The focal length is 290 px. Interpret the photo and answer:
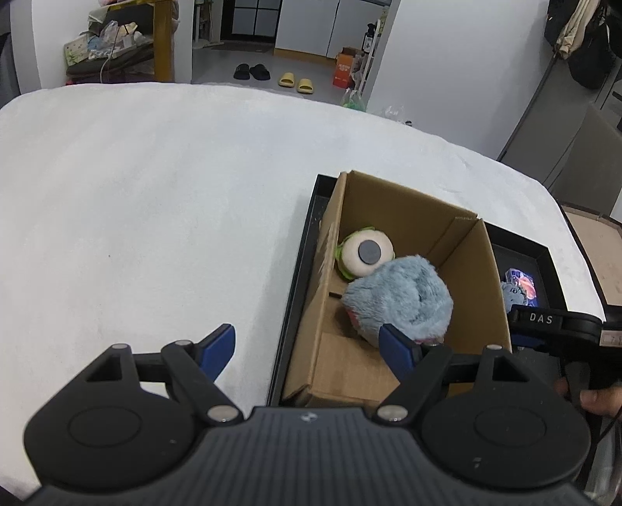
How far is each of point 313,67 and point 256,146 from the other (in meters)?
2.088

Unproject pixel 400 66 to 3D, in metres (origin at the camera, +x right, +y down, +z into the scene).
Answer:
(0.465, -0.954, 1.160)

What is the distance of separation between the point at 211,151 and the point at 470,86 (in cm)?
145.1

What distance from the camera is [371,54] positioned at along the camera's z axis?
4.286ft

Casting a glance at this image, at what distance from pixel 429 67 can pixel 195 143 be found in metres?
1.317

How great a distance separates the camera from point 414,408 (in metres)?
0.061

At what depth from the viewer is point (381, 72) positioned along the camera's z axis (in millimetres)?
1207

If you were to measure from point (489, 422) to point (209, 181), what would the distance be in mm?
385

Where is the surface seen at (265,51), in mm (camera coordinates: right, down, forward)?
(-382, -1896, 2148)

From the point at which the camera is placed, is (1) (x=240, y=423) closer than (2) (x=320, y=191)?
Yes

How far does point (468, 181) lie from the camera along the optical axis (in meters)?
0.501

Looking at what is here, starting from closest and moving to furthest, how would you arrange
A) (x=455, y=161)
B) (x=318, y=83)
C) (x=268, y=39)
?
(x=455, y=161) → (x=318, y=83) → (x=268, y=39)

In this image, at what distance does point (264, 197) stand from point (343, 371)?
0.762ft

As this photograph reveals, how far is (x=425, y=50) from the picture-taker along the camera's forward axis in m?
1.063

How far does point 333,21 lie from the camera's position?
1794mm

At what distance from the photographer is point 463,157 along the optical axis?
0.565 metres

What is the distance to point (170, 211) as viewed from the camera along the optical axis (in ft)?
1.054

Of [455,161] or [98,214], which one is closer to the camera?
[98,214]

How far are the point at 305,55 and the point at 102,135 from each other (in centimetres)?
230.2

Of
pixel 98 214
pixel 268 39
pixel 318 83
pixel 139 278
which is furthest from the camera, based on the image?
pixel 268 39

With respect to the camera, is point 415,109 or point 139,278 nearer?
point 139,278

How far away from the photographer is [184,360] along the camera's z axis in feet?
0.275

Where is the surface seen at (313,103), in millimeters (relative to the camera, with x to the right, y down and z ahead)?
(14, -340, 574)
